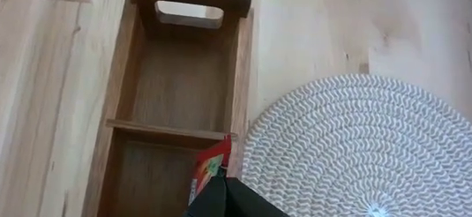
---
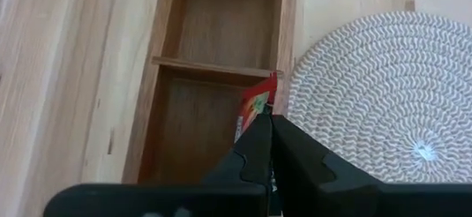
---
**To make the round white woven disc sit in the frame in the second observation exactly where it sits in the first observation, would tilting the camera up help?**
yes

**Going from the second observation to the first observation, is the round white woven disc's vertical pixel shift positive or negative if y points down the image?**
positive

